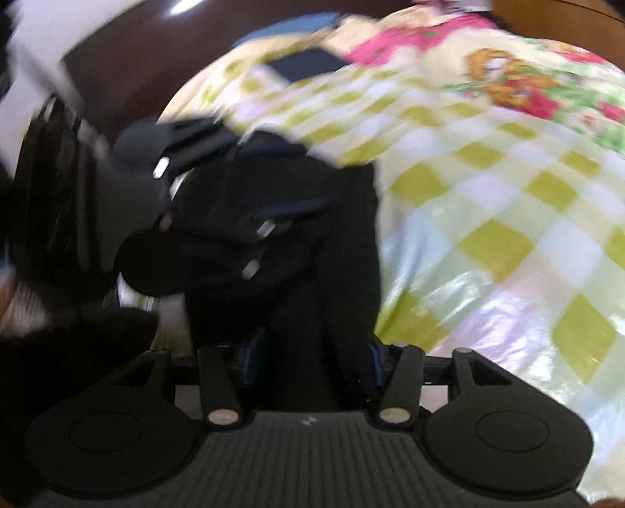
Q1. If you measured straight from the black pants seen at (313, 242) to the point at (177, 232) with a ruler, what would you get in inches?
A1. about 4.7 inches

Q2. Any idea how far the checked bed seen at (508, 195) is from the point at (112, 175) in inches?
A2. about 14.0 inches

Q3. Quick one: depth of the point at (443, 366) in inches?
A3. about 3.2 inches

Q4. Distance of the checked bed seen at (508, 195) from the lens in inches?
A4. about 9.9 inches

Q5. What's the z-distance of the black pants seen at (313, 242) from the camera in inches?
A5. about 9.9 inches

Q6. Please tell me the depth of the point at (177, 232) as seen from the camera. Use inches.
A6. about 6.7 inches

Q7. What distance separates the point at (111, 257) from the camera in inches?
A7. about 5.9 inches

